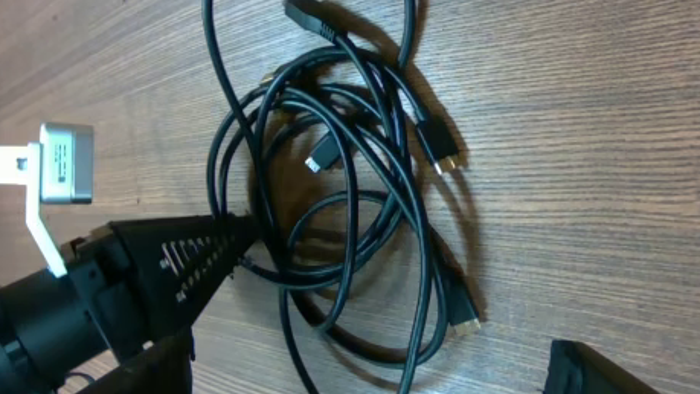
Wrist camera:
Operator: How big is the sideways gap from the hand to the small plug near (433, 132), and which way?
Robot: right: 0.027 m
Operator: Estimate how much forward motion is left before the fingertips draw level with the small plug near (433, 132).
Robot: around 0.158 m
